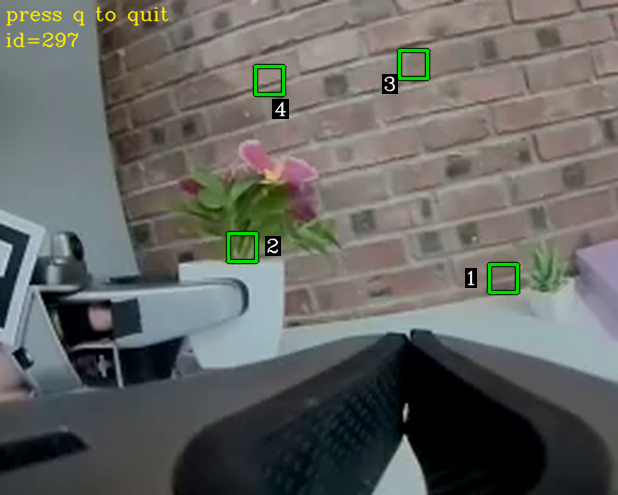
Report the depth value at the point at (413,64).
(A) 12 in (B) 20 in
B
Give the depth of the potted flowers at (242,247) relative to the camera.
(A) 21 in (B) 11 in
B
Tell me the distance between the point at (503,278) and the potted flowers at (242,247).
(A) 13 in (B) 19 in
B
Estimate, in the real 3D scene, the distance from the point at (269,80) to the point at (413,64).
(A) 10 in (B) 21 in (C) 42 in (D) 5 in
A
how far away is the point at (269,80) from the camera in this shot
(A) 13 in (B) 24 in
B
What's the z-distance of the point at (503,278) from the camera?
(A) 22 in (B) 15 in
A
